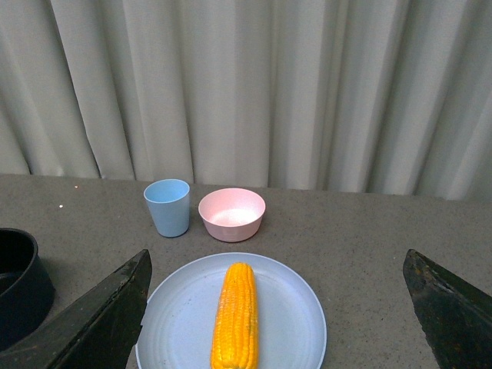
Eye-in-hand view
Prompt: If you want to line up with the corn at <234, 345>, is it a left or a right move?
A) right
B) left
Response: B)

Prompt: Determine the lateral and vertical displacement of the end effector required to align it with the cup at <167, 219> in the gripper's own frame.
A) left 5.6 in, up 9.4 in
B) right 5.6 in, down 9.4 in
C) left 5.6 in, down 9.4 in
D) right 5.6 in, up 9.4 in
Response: C)

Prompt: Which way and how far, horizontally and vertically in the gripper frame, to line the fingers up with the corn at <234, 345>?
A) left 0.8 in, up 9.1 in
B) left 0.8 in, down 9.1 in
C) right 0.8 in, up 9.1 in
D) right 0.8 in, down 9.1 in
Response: B)

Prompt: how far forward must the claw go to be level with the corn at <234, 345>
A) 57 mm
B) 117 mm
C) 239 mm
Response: B)

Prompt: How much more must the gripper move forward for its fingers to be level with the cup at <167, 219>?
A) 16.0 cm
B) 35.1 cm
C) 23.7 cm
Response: B)

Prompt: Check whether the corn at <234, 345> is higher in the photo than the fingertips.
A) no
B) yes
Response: A)

